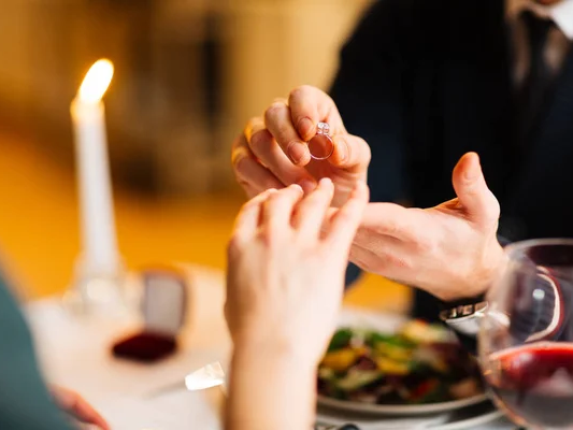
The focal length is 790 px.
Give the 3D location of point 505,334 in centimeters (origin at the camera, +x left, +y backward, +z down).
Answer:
(-15, -54, 8)

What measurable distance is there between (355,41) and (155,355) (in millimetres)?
607

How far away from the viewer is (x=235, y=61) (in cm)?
338

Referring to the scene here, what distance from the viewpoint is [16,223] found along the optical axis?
3.32m

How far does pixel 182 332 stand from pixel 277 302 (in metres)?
0.65

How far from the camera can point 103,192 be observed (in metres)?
1.19

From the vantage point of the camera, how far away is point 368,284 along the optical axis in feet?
8.20

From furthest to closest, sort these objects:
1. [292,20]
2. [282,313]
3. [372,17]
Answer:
[292,20] → [372,17] → [282,313]

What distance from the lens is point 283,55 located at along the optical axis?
10.7 feet

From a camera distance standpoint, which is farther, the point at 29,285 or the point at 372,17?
the point at 29,285

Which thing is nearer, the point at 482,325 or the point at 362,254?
the point at 482,325

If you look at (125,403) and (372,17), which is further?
(372,17)

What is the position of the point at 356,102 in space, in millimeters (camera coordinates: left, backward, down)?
(-107, -1206, -172)

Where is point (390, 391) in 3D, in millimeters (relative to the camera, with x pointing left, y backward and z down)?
(-109, -821, 184)

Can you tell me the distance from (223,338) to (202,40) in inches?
97.4

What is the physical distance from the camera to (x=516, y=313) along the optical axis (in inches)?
21.5

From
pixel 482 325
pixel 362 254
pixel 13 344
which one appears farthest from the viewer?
pixel 362 254

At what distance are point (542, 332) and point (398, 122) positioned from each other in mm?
753

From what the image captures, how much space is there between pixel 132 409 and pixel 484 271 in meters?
0.38

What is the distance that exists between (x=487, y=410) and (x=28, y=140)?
13.8 ft

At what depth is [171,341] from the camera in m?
1.04

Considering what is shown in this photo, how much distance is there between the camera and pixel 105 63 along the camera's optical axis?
1.08 metres

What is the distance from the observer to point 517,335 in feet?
1.78
